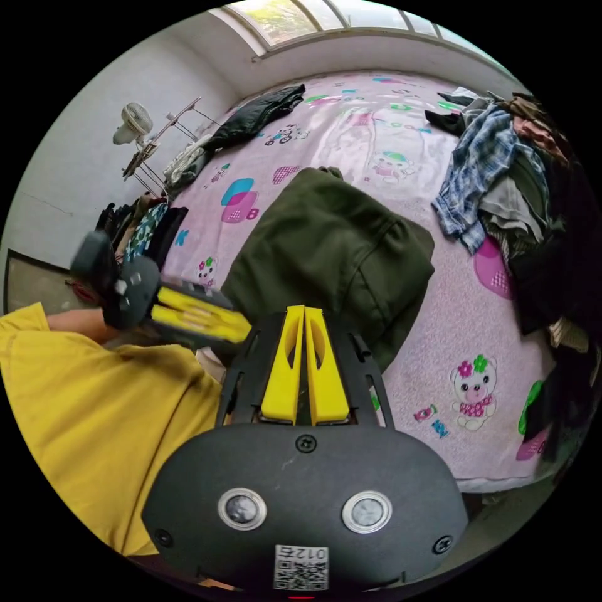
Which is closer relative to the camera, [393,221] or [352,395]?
[352,395]

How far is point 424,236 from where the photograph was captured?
0.230 metres

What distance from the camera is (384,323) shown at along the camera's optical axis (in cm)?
20.5

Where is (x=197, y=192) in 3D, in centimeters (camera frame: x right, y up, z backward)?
(-50.7, 54.9, -65.2)

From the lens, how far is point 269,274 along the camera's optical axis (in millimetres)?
261

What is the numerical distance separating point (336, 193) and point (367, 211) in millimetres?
56

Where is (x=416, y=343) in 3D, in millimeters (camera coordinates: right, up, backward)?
(196, -62, -261)

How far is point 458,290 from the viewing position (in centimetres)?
24.5

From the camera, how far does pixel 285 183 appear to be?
43.5 cm

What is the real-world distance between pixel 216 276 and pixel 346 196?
400mm

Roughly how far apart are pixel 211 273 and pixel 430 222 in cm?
57.4

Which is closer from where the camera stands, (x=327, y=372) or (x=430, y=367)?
(x=327, y=372)

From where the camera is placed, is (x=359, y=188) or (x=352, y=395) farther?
(x=359, y=188)

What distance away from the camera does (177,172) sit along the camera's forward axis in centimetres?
67.4

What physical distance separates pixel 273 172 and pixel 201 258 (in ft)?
1.210

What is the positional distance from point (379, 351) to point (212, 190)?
828mm

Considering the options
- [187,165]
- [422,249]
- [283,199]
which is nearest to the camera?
[422,249]

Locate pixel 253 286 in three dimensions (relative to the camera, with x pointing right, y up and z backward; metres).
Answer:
(-0.079, 0.032, -0.271)

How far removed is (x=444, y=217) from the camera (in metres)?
0.258

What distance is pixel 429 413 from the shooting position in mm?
226

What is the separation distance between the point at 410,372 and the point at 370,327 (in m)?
0.139

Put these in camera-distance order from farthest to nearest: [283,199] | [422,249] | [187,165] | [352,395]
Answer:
[187,165] > [283,199] > [422,249] > [352,395]

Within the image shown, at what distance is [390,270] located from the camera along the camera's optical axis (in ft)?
0.661
